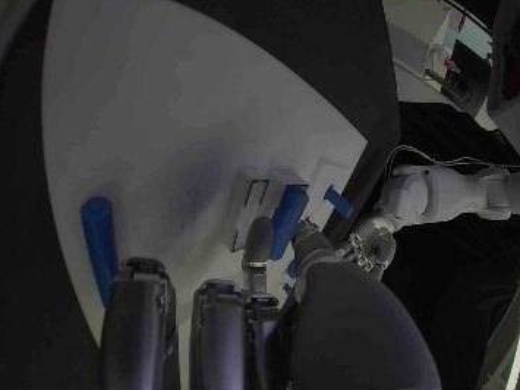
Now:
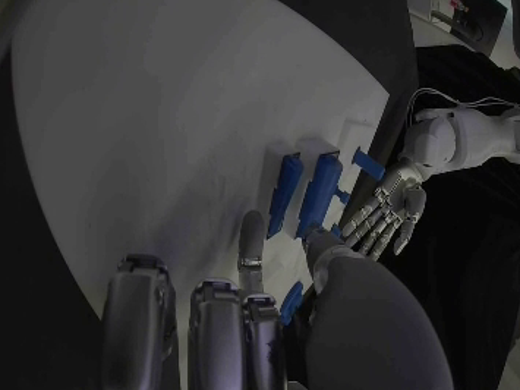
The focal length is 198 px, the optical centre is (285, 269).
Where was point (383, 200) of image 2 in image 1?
[356, 245]
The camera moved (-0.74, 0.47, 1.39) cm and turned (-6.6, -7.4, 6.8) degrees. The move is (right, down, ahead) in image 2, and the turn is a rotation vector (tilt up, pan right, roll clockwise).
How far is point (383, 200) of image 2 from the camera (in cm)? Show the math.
Same point in image 1: (356, 245)
Lens distortion: too large to triangulate
Depth ≈ 36.2 cm
